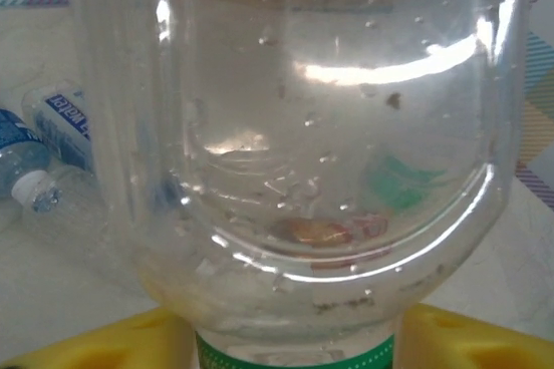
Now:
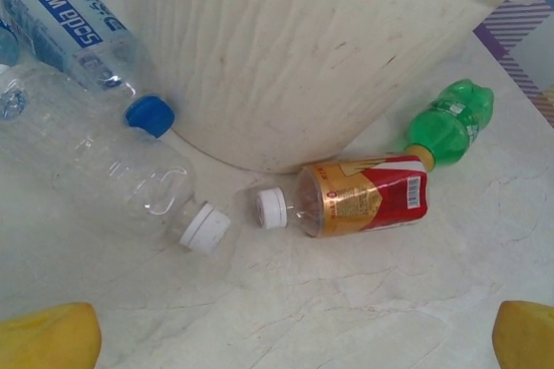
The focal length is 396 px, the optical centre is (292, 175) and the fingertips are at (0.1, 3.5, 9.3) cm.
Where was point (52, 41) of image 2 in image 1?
[76, 147]
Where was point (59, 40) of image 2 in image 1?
[81, 146]
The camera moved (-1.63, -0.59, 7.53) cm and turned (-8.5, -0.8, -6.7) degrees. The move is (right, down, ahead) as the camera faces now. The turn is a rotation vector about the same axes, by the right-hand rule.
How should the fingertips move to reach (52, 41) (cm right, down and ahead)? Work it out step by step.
Match in image 1: (76, 147)
Lens distortion: small
Without the rotation = (76, 147) rotated by (8.5, 0.8, 6.7) degrees = (86, 62)
Parallax in x = 86 - 52 = 34 px
Pixels from centre = 86 - 292 = -206 px
Depth = (focal length * move right - pixels from centre * move ahead) / parallax = (396 * (-1.63) - (-206) * 7.53) / 34 = (-645.48 - (-1551.18)) / 34 = 905.7 / 34 = 26.6 cm
Right of the camera: about -16.3 cm
Down from the camera: about -9.2 cm
From the fingertips = (right, down, depth) - fingertips = (-16.3, -9.2, 26.6) - (0.1, 3.5, 9.3) = (-16.4, -12.7, 17.3) cm
Is that point where the fingertips would close? no
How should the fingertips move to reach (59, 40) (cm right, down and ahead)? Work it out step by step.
Match in image 1: (81, 146)
Lens distortion: small
Without the rotation = (81, 146) rotated by (8.5, 0.8, 6.7) degrees = (91, 62)
Parallax in x = 91 - 59 = 32 px
Pixels from centre = 91 - 292 = -201 px
Depth = (focal length * move right - pixels from centre * move ahead) / parallax = (396 * (-1.63) - (-201) * 7.53) / 32 = (-645.48 - (-1513.53)) / 32 = 868.05 / 32 = 27.1 cm
Right of the camera: about -16.2 cm
Down from the camera: about -9.4 cm
From the fingertips = (right, down, depth) - fingertips = (-16.2, -9.4, 27.1) - (0.1, 3.5, 9.3) = (-16.3, -12.9, 17.8) cm
Is that point where the fingertips would close? no
